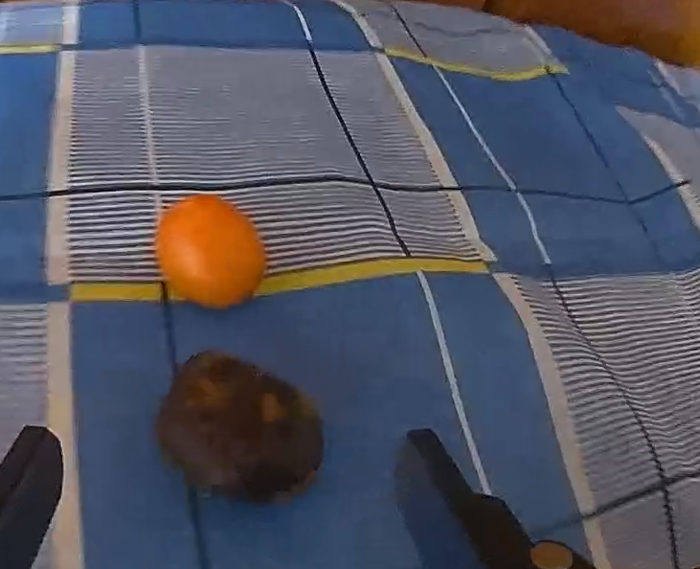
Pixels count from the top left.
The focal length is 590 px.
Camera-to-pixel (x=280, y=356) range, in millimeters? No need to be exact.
194 mm
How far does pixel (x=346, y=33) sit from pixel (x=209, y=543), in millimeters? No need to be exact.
287 mm
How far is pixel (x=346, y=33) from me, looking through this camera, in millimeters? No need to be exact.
328 mm
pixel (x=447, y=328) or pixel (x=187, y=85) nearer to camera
pixel (x=447, y=328)
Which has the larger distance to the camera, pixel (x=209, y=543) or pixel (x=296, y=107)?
pixel (x=296, y=107)
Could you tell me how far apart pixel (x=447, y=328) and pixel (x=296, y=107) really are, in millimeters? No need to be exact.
131 mm
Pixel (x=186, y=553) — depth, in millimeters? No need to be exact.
147 mm
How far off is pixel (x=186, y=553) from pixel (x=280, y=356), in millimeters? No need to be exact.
72 mm
